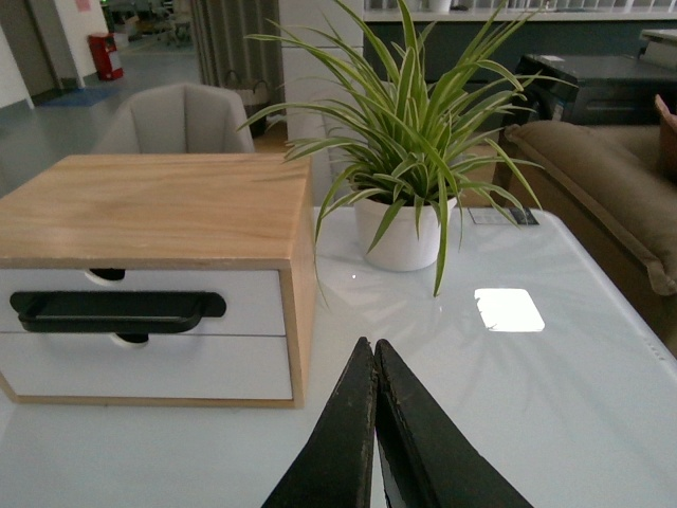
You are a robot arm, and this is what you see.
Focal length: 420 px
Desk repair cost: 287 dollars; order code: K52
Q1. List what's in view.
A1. A wooden drawer box, a potted plant, a white table, a light armchair, a brown sofa, a curtain and a black gripper.

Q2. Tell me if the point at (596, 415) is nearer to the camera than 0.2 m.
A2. No.

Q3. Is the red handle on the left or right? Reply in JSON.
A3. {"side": "left", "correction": "the handle is black, not red"}

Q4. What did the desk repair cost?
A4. 287 dollars

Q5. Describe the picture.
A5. A wooden box with white drawer fronts and a leafy plant in a white pot sit on a glossy white table, with a black gripper in the foreground.

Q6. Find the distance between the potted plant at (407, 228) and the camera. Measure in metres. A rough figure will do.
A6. 0.64 m.

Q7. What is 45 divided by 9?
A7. It's 5

